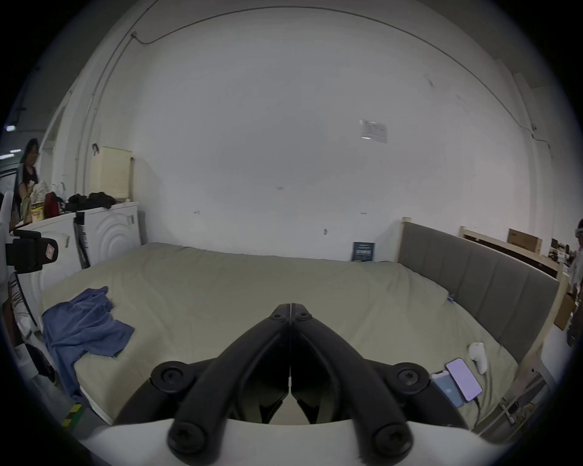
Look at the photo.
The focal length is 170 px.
Question: Give me the depth of the spot at pixel [212, 161]. Use centimetres.
Answer: About 111.8 cm

Question: what depth is the spot at pixel [158, 223] at
Use centimetres.
Answer: About 122.5 cm

Question: Find the depth of the spot at pixel [378, 217]. Use centimetres.
Answer: About 117.1 cm

Question: From this vantage point, how far off is the spot at pixel [195, 193] (centimetres)?
Answer: About 116.8 cm

Question: Need depth of the spot at pixel [367, 154] from the camera. Use centimetres.
Answer: About 108.3 cm

Question: Does the spot at pixel [279, 193] fall at a range of less than 190 cm from the camera?
Answer: Yes

